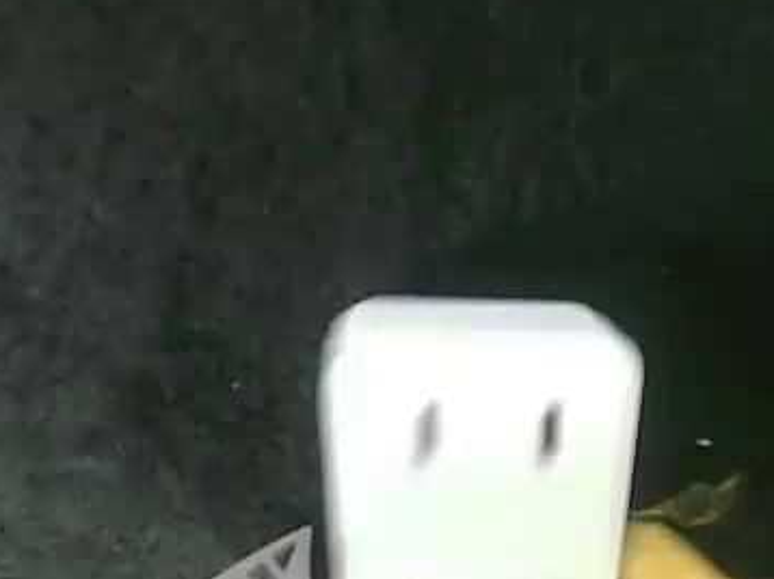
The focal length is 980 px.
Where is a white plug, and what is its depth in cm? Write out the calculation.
Pixel: (476, 420)
Edges: (330, 541), (620, 548)
Apparent size = √((620 − 330)² + (548 − 541)²) = 290 px
Physical size ≈ 3.1 cm
Distance = focal length × physical size ÷ apparent size = 980 × 3.1 ÷ 290 = 10.5 cm
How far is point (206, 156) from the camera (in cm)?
11.3
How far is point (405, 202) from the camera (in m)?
0.112
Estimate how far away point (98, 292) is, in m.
0.119
